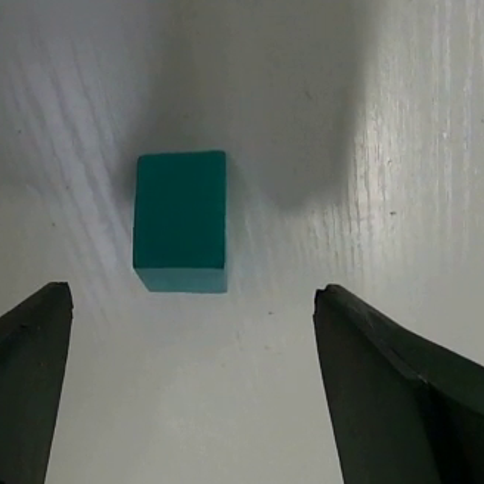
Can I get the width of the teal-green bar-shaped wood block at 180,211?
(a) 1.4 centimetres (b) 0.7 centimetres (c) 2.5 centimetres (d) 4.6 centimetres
c

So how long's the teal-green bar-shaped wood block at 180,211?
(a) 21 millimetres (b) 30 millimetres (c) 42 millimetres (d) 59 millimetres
c

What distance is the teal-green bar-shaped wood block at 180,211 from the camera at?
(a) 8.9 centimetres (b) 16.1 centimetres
b

